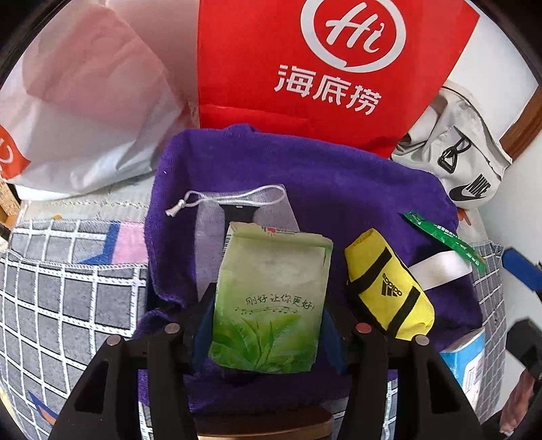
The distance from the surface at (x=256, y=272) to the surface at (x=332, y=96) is sixteen centimetres.
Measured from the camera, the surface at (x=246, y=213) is sixteen centimetres away.
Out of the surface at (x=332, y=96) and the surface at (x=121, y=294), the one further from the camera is the surface at (x=332, y=96).
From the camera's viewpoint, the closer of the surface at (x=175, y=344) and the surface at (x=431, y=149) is the surface at (x=175, y=344).
